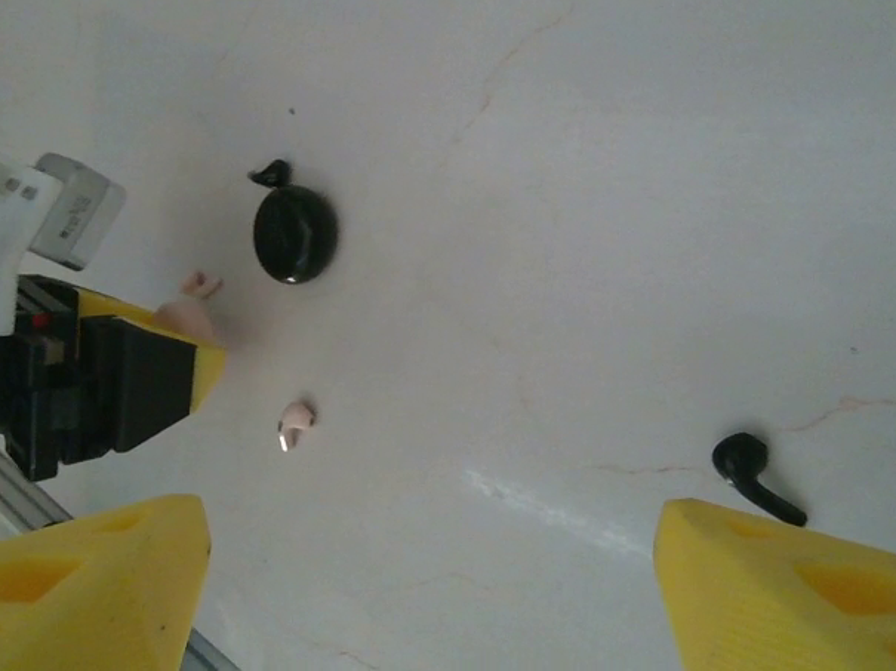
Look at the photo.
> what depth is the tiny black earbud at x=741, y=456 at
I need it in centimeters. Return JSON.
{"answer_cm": 18.3}
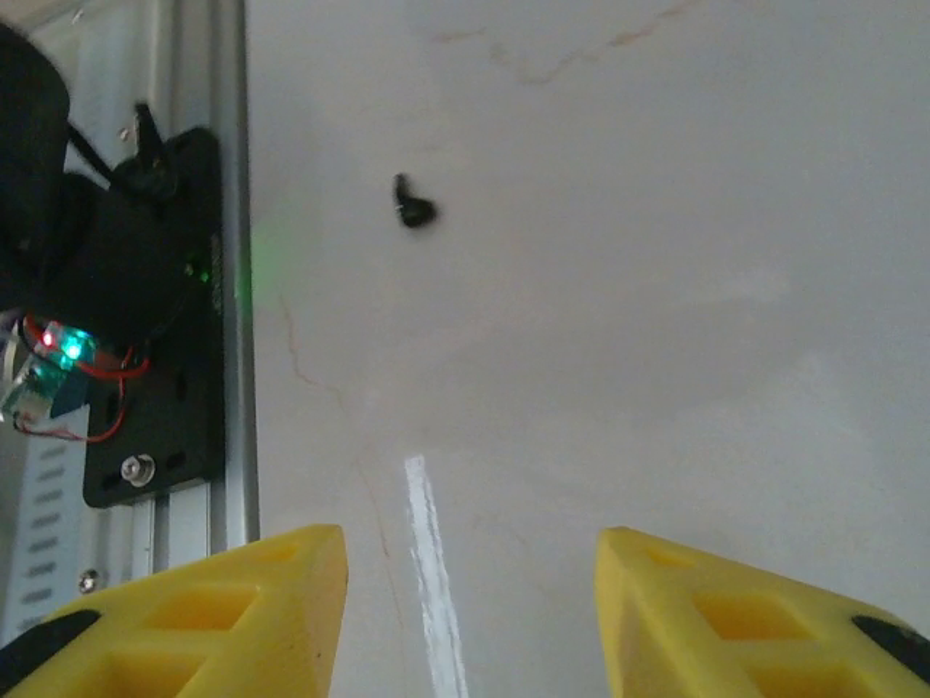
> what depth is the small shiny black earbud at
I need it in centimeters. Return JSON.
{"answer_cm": 24.7}
